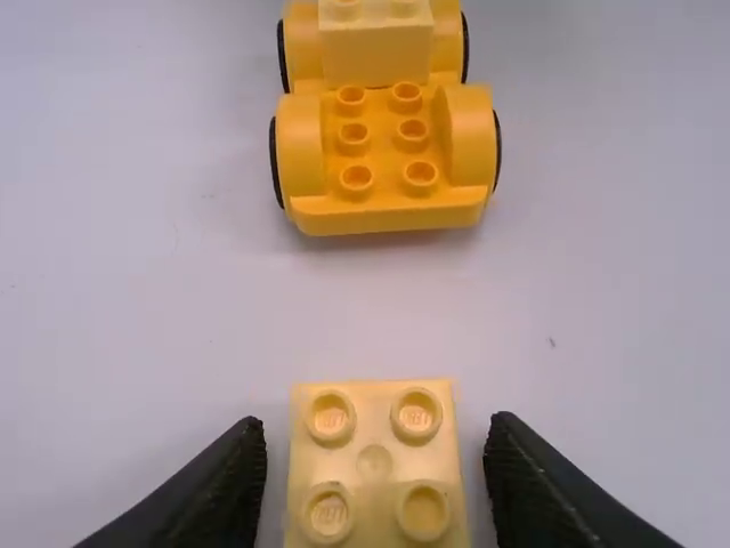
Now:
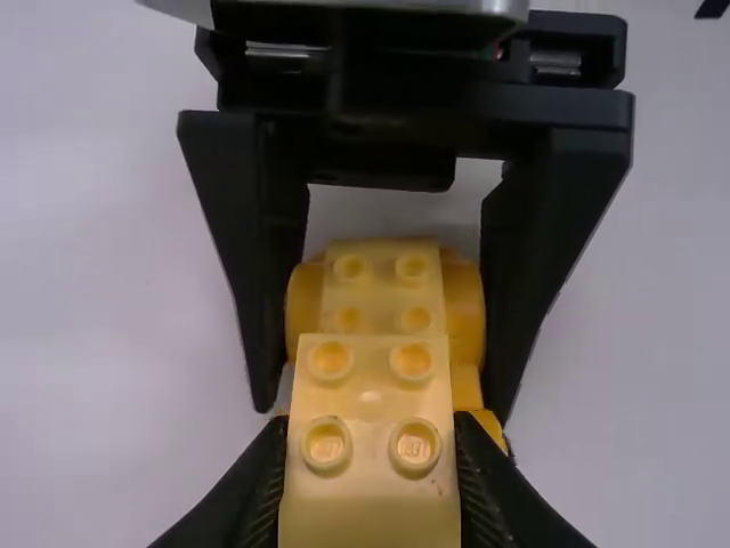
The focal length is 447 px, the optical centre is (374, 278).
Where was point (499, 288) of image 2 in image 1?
moved
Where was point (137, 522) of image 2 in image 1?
[154, 194]
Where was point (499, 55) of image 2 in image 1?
out of view
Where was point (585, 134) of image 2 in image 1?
out of view
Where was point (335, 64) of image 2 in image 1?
out of view
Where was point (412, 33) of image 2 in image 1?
out of view
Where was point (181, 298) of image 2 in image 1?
[171, 54]
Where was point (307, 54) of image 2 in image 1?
out of view
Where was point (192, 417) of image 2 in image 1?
[193, 128]
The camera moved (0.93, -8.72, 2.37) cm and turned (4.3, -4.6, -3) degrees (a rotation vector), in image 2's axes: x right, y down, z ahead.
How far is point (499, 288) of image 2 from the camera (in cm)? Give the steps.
Match in image 1: it moved, so can't triangulate
Depth ≈ 11.2 cm
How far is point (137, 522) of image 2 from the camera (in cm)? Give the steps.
Match in image 1: (154, 194)
Lens distortion: small
Without the rotation = (154, 194) rotated by (-4.3, 4.6, 3) degrees = (203, 221)
Parallax in y = 221 - 522 = -301 px
Pixels from centre = 221 - 278 = -57 px
Depth = (focal length · move down - pixels from centre · move ahead) / parallax = (447 · (-8.72) - (-57) · 2.37) / (-301) = (-3897.84 - (-135.09)) / (-301) = -3762.75 / (-301) = 12.5 cm
